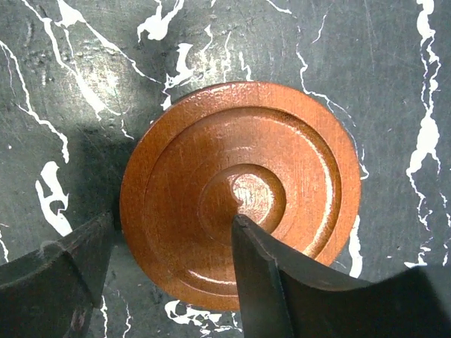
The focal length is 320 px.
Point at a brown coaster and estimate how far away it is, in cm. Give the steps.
Pixel: (246, 152)
Opposite edges: (128, 244), (347, 135)
Apparent size = √((347 − 128)² + (244 − 135)²) = 245 px
Physical size ≈ 10.6 cm
Distance from the camera = focal length × physical size ÷ apparent size = 320 × 10.6 ÷ 245 = 13.8 cm
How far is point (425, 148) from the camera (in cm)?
15.5
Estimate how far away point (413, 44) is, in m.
0.139
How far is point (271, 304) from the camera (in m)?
0.078
